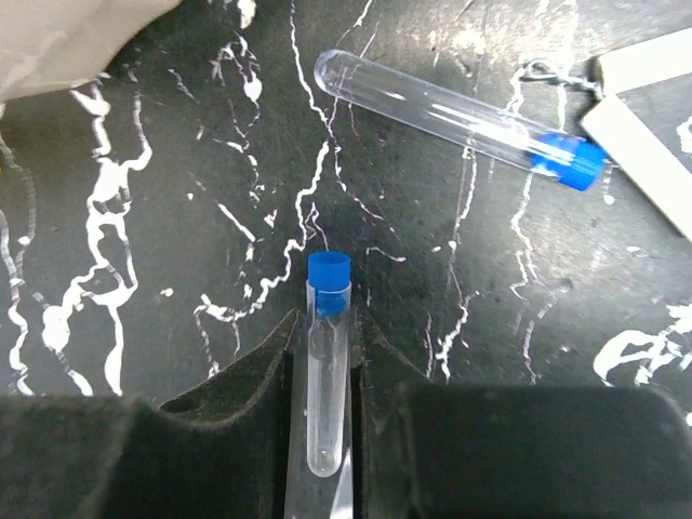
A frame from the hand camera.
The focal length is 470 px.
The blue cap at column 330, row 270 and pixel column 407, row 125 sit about 50mm from each other.
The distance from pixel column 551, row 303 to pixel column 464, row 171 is 52mm.
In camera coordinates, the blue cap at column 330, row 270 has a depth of 138mm.
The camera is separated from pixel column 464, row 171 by 143mm.
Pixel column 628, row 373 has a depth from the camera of 155mm.
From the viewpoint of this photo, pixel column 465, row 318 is 159mm away.
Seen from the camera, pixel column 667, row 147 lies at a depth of 131mm.
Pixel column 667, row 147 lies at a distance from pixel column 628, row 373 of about 74mm.
